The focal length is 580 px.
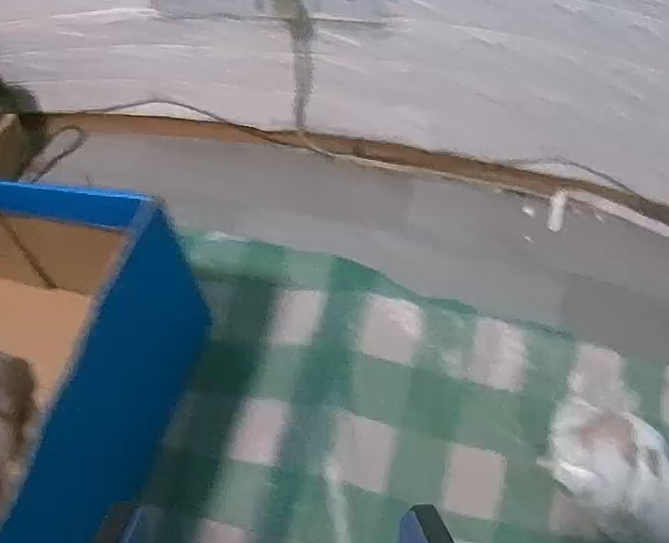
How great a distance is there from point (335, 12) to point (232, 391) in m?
0.62

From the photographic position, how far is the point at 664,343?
733 millimetres

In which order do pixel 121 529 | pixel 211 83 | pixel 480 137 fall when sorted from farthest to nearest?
pixel 211 83 → pixel 480 137 → pixel 121 529

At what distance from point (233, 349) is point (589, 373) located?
203 millimetres

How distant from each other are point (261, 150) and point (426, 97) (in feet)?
1.00

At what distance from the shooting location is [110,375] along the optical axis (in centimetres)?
23.6

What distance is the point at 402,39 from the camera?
75.9cm

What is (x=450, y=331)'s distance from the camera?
0.31 m

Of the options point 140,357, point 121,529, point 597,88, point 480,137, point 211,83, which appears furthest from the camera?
point 211,83

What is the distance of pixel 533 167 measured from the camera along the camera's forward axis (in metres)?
0.86

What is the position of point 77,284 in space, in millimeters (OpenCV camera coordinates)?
(-166, 5, 353)

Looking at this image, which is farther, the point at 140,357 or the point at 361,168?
the point at 361,168

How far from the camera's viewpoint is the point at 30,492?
185 mm

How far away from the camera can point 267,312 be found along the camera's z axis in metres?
0.34

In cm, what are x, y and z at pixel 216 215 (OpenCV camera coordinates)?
(-18.4, -9.0, 90.7)

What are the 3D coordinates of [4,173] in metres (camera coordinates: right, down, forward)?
(-0.627, -0.214, 0.988)

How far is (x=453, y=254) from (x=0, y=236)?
63.3 cm

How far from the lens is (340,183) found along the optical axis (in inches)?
36.16

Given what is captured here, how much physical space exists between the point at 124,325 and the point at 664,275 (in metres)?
0.81

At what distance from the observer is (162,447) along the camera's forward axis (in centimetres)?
30.3

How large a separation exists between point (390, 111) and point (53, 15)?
1.946ft

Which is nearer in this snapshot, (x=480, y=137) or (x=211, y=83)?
(x=480, y=137)
